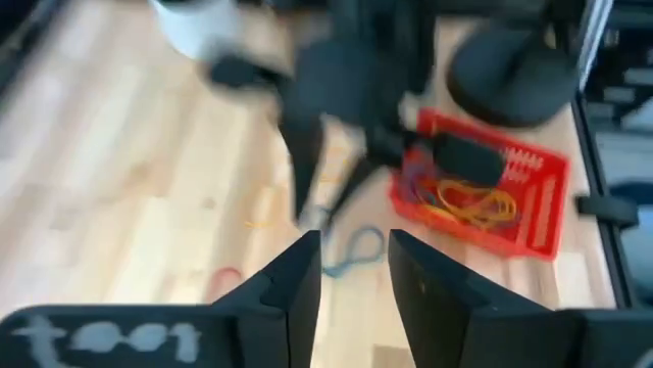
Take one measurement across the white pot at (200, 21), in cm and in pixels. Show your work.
True size ≈ 9.9 cm
Edge pixels: (161, 29), (239, 29)
Apparent size = 239 - 161 = 78 px
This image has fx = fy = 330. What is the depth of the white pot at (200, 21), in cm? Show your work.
Depth = focal length · true size / apparent size = 330 · 9.9 / 78 = 41.9 cm
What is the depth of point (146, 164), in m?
0.386
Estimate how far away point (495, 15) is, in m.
0.472
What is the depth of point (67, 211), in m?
0.361
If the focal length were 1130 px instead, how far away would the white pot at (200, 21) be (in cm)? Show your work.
Depth = focal length · true size / apparent size = 1130 · 9.9 / 78 = 143.4 cm
